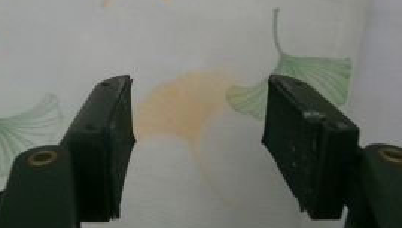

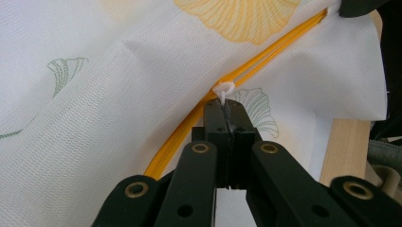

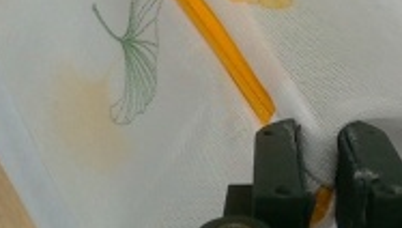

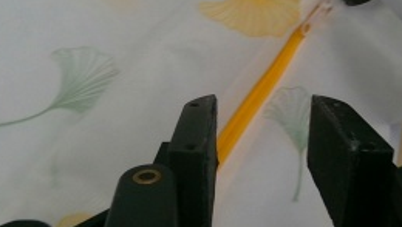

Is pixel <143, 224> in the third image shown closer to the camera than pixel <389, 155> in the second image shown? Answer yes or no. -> yes
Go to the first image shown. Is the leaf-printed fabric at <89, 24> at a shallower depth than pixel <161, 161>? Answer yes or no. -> no
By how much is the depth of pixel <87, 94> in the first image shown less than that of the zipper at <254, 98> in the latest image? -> 4 cm
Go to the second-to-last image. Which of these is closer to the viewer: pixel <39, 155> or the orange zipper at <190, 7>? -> the orange zipper at <190, 7>
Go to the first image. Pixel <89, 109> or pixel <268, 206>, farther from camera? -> pixel <268, 206>
